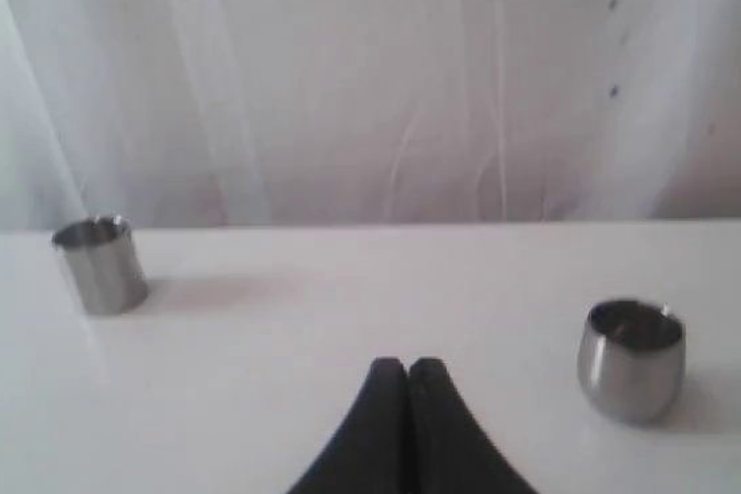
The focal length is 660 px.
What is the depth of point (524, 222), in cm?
82.7
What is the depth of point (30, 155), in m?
0.919
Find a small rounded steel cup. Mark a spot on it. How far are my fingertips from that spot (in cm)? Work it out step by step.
Where the fingertips would meet: pixel (406, 405), depth: about 12.0 cm
Small rounded steel cup: pixel (630, 359), depth: about 45.8 cm
Ahead = object depth - fingertip depth = 45.8 - 12.0 = 33.8 cm
Right of the fingertips: about 16.0 cm
Down from the fingertips: about 5.8 cm
Straight-line distance = sqrt(ahead^2 + right^2 + down^2) = sqrt(33.8^2 + 16.0^2 + 5.8^2) = 37.8 cm
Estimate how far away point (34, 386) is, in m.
0.575
